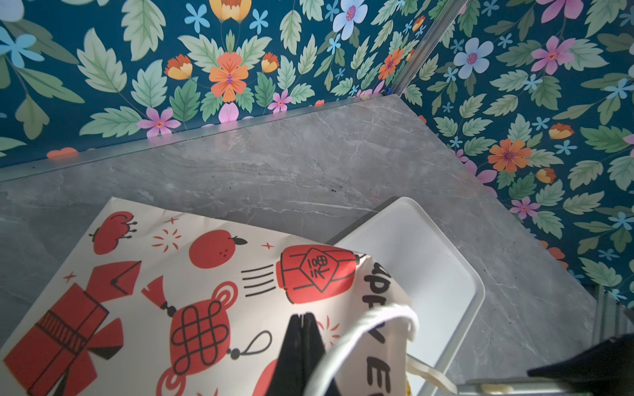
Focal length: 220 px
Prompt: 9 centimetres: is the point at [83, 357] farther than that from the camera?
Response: yep

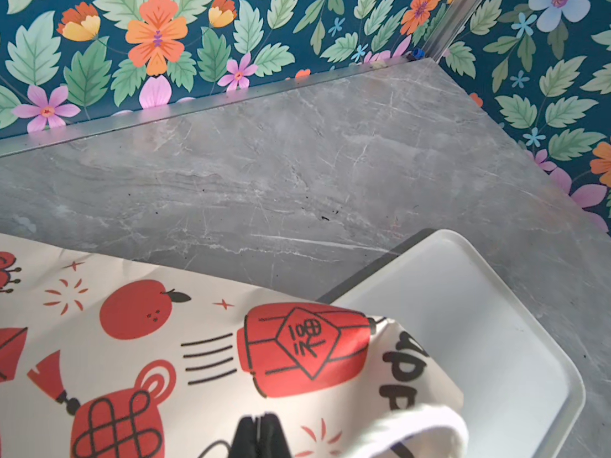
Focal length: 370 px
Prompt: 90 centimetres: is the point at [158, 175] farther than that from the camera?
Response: nope

